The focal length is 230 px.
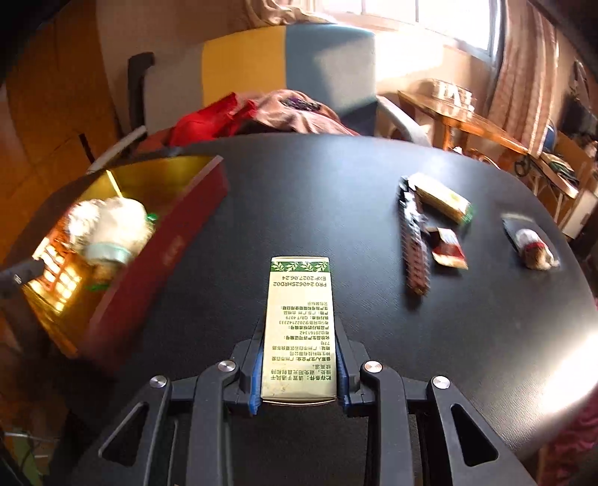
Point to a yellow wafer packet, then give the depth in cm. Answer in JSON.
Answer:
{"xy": [443, 198], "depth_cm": 24.9}

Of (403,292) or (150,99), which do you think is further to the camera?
(150,99)

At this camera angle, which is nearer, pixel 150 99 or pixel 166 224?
pixel 166 224

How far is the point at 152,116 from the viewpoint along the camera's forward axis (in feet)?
2.710

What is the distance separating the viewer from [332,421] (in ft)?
0.419

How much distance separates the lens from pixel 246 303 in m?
0.189

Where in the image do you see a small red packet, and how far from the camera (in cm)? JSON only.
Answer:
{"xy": [449, 251], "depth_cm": 19.9}

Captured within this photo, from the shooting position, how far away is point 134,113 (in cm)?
84.1

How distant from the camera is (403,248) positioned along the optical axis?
221 mm

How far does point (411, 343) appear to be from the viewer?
159mm

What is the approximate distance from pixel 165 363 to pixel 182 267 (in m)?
0.101

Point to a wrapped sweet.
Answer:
(535, 247)

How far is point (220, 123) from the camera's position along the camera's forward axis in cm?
59.1

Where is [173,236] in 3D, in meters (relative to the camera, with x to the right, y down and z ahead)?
(-0.121, -0.026, 0.199)

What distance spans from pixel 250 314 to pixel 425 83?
1437 mm

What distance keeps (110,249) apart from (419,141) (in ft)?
2.156

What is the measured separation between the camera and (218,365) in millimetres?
78

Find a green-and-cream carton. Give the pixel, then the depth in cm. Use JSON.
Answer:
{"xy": [299, 322], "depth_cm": 9.9}

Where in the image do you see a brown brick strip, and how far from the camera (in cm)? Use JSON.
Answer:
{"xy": [413, 243], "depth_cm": 20.1}

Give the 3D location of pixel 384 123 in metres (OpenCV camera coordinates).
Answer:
(0.477, -0.768, 1.043)

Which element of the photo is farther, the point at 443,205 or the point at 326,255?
the point at 443,205

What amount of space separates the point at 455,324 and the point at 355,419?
11.8 centimetres
